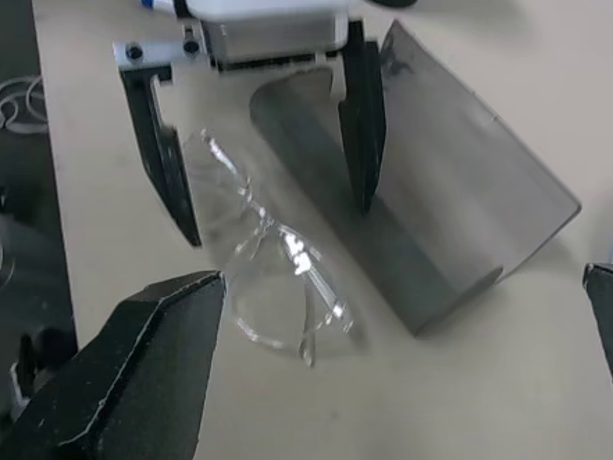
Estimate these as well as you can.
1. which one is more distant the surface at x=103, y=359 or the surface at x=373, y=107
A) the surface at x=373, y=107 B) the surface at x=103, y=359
A
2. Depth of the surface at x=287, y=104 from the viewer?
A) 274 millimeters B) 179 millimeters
A
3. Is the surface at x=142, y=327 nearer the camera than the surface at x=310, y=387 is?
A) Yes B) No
A
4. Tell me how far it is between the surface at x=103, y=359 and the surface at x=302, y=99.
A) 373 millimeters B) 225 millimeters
B
